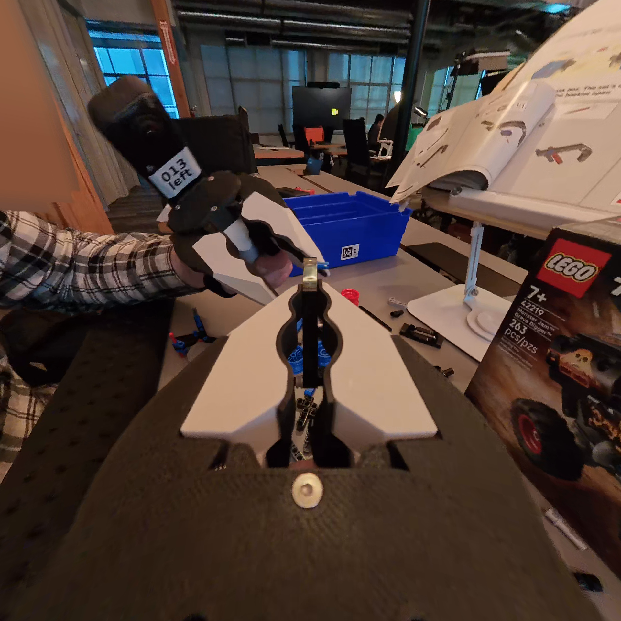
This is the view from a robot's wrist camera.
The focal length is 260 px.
Let me know the depth of pixel (x=599, y=579). Roughly is fine.
Answer:
17cm
How far is pixel (x=434, y=608) from me, looking through this camera? Roughly is fine.
Answer:
4cm
Of the two, pixel (x=311, y=6) and pixel (x=82, y=363), which one is farther back?
Answer:
pixel (x=311, y=6)
How far is pixel (x=568, y=288) from me, looking through this camera? Roughly is fine.
Answer:
17cm
